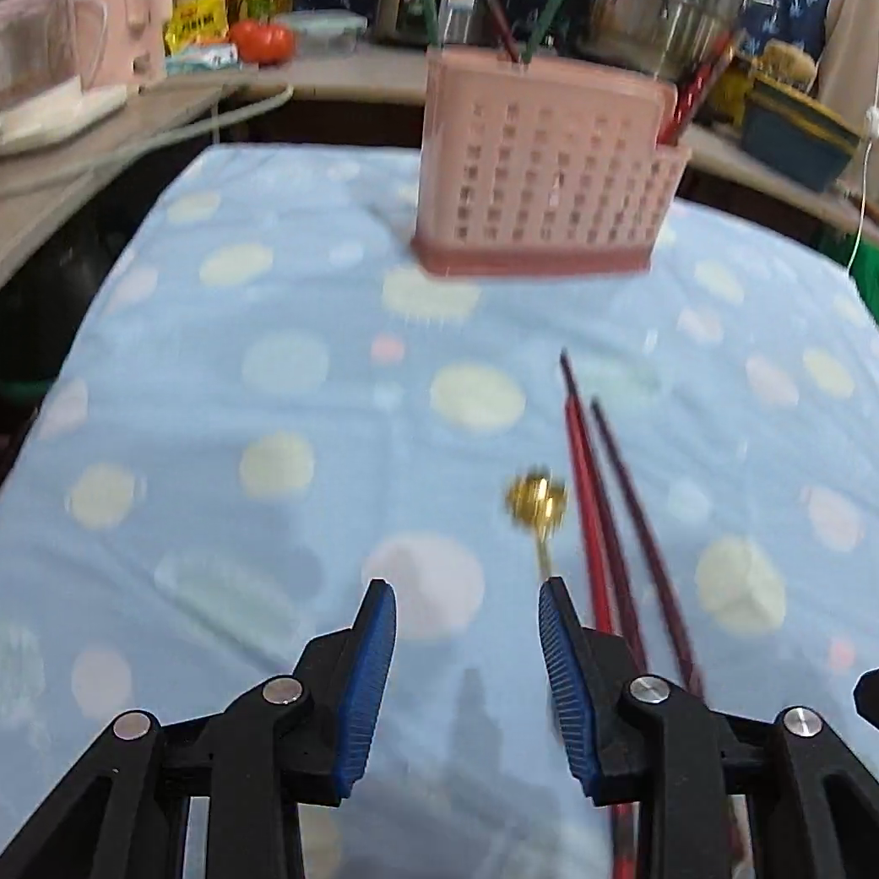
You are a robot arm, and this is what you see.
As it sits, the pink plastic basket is 14.3 centimetres tall.
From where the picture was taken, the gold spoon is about 22.9 centimetres away.
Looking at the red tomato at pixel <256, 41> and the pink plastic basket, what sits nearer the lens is the pink plastic basket.
